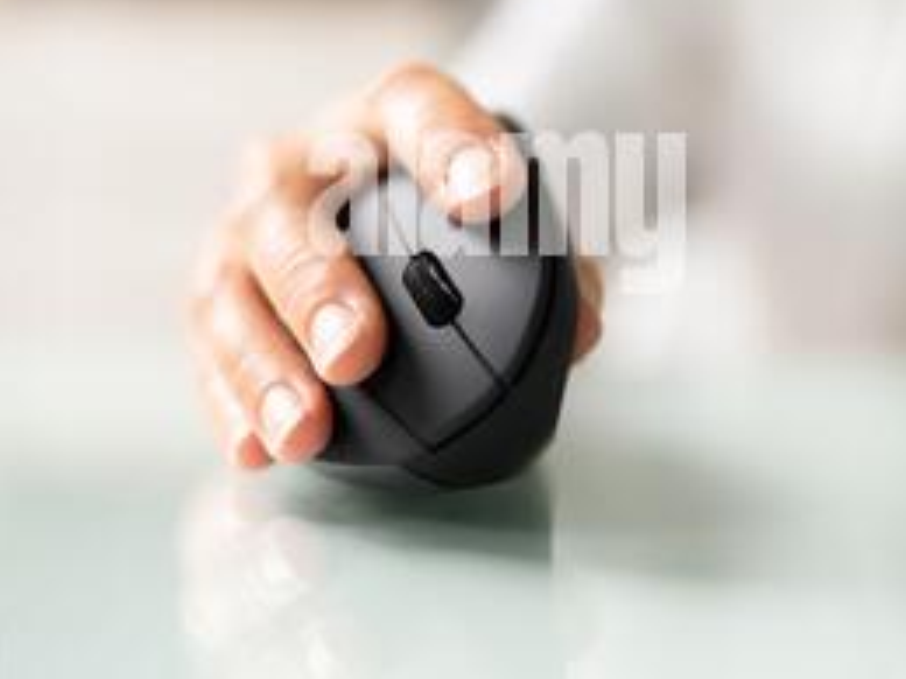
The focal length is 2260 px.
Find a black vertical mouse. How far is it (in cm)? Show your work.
Pixel: (456, 341)
Edges: (428, 488), (529, 162)
Size in the image = sqrt((529 - 428)^2 + (488 - 162)^2) = 341 px
True size: about 8.0 cm
Depth = focal length * true size / size in the image = 2260 * 8.0 / 341 = 53.0 cm
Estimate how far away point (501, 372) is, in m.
0.527
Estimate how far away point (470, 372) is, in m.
0.526
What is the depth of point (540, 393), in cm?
53.3
